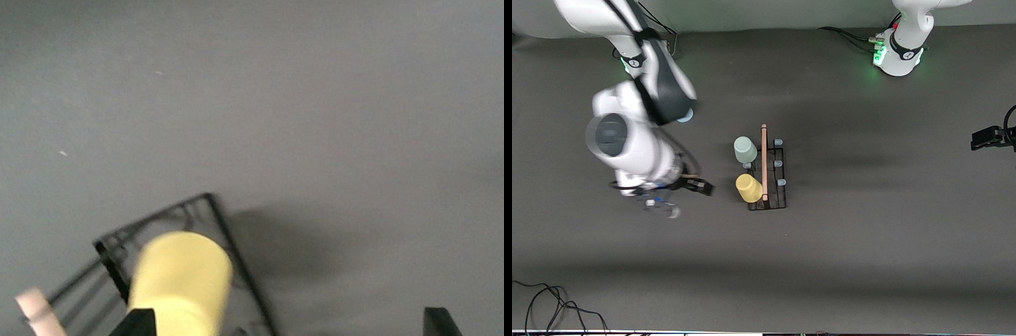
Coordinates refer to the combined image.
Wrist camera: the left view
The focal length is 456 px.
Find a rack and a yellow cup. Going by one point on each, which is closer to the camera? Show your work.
Rack: at (161, 223), depth ≈ 45.2 cm
Yellow cup: at (180, 296), depth ≈ 30.3 cm
Comparison: 30.3 < 45.2
Closer to the camera: yellow cup
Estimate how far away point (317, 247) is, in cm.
44.5
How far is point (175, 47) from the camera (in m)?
0.411
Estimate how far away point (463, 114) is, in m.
0.404
